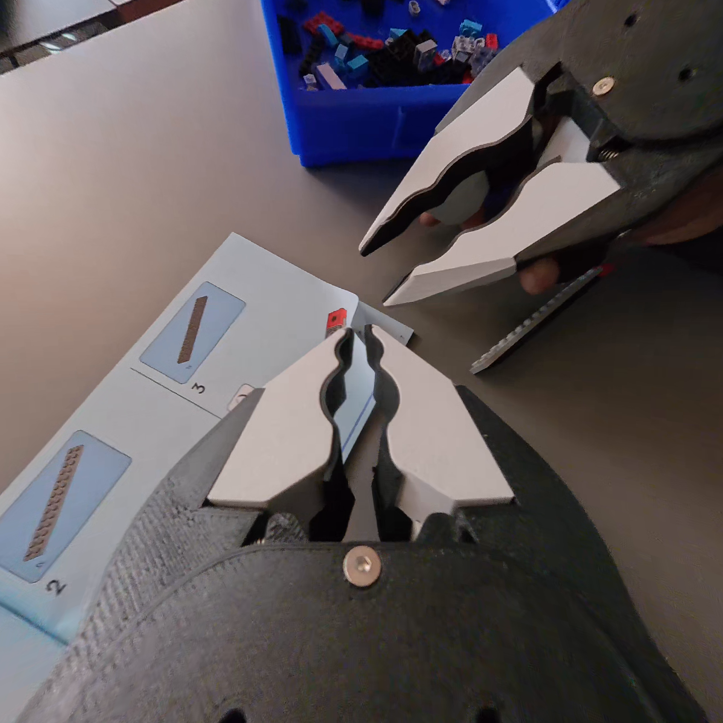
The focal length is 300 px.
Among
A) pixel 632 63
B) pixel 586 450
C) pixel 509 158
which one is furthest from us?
pixel 586 450

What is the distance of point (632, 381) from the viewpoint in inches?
7.64

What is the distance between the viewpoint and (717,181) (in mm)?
132

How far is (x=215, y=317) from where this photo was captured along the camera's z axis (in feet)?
0.559

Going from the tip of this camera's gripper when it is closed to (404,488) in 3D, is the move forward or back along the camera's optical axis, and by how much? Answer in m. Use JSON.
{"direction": "back", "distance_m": 0.083}

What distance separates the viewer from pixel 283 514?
0.199 feet

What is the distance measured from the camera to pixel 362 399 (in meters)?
0.167

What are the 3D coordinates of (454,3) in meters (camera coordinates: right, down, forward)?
(0.086, -0.329, 0.279)

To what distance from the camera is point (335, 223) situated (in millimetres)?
199

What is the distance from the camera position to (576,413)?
18.3cm

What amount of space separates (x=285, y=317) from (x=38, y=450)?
0.427ft

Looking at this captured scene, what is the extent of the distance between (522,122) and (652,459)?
0.649 feet

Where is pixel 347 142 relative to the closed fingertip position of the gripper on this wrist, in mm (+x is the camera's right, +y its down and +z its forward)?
(-9, -114, 28)

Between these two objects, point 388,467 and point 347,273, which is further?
point 347,273

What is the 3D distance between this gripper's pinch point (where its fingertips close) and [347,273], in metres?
0.055

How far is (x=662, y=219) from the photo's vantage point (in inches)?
5.59

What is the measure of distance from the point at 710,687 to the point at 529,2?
43.7 centimetres

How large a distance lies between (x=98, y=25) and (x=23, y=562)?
0.359 m

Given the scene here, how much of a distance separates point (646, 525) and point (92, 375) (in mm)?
306

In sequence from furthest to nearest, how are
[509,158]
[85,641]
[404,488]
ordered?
[509,158]
[404,488]
[85,641]

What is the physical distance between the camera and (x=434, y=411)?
0.086 metres

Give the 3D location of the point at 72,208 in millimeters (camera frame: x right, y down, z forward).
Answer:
(-170, -90, 178)

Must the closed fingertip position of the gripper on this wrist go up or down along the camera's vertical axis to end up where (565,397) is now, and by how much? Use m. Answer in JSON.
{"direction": "down", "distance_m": 0.038}

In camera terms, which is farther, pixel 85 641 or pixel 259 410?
pixel 259 410

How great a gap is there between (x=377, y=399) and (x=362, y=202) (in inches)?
6.15

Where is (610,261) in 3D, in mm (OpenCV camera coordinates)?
(179, -72, 219)

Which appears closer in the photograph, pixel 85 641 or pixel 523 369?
pixel 85 641
